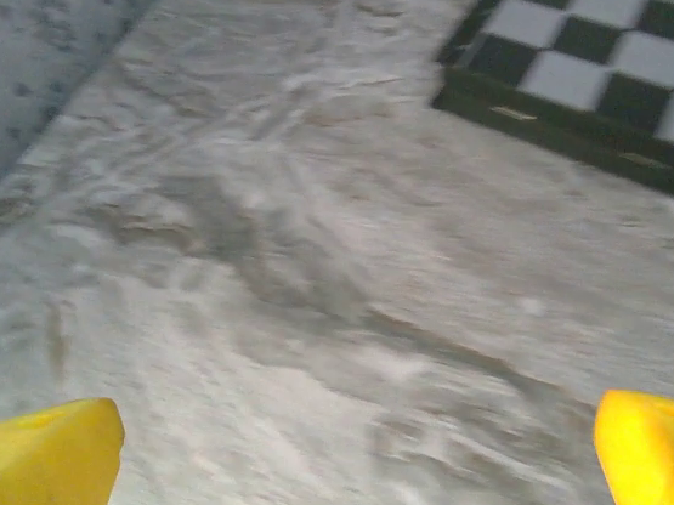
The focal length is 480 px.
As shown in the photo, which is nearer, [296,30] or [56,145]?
[56,145]

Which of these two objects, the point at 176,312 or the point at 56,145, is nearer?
the point at 176,312

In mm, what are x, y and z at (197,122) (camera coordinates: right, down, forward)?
(-102, -95, 347)

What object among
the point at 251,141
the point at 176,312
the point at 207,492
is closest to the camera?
the point at 207,492

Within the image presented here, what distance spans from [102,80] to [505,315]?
0.349 metres

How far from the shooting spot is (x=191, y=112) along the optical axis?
353 millimetres

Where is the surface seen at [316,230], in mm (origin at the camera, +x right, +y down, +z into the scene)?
(-13, -14, 293)

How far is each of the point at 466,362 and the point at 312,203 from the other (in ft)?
0.438

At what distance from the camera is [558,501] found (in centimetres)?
21.1

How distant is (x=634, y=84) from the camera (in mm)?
271

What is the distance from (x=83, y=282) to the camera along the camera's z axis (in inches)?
11.48

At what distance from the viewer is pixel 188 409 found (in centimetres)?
24.8

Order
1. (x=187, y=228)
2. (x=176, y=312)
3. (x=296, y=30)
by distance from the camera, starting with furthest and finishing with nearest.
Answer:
1. (x=296, y=30)
2. (x=187, y=228)
3. (x=176, y=312)

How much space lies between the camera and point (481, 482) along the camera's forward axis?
21.8 centimetres

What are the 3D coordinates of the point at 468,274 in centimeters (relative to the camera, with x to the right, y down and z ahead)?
(7.4, 1.3, 26.8)

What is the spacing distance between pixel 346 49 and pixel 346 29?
0.91 inches

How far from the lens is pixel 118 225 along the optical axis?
31.0cm

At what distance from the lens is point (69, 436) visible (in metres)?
0.080

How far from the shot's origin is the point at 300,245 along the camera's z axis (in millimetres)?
288

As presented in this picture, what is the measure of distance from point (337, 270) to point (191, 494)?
5.32 inches

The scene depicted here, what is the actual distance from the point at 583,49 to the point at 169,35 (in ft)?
1.048

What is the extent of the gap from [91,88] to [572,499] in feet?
1.374

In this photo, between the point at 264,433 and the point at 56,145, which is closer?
the point at 264,433
